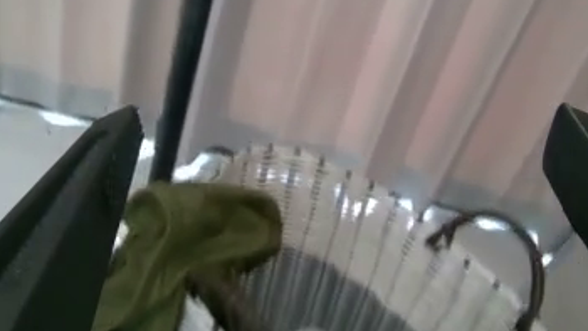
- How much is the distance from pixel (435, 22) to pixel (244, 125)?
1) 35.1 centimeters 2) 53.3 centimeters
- 2) 53.3 centimeters
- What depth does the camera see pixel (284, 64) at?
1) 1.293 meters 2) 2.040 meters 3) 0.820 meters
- 1) 1.293 meters
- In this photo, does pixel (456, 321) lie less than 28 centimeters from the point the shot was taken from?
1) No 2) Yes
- 1) No
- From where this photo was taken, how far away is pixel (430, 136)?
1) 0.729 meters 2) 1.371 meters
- 2) 1.371 meters
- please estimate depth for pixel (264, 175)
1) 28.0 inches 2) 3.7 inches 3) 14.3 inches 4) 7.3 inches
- 1) 28.0 inches
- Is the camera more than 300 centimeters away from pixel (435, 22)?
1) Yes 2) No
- 2) No
